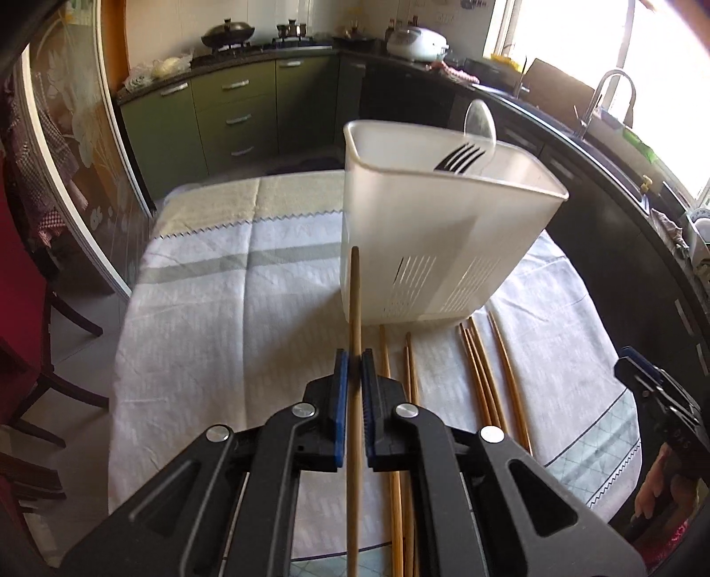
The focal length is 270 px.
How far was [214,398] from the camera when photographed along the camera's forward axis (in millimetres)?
190

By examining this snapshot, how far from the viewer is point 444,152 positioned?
6.30 inches

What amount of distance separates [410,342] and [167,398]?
221mm

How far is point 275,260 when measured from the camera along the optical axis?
0.908ft

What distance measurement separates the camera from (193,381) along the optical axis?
0.196 metres

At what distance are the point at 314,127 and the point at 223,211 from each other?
5.022 ft

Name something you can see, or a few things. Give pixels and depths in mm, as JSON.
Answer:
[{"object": "fork", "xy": [462, 156], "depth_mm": 158}, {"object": "spoon", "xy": [479, 121], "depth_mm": 146}, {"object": "white utensil holder", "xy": [444, 231], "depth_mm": 146}, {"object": "tablecloth", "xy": [200, 311], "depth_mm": 234}]

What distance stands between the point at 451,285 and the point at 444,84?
39.99 inches

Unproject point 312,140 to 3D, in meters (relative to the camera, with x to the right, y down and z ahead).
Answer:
(-0.265, -0.997, 1.598)

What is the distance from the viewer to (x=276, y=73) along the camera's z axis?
109.8 centimetres

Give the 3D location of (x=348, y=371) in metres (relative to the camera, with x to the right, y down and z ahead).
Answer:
(-0.002, 0.033, 0.110)

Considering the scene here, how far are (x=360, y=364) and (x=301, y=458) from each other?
0.052 metres

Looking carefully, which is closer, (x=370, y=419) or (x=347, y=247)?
(x=370, y=419)

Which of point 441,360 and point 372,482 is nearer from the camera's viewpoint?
point 372,482

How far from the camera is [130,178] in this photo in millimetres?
973

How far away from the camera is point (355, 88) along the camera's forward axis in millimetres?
1212

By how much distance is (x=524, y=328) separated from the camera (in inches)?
9.98

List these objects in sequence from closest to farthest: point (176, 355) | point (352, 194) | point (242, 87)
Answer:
1. point (352, 194)
2. point (176, 355)
3. point (242, 87)
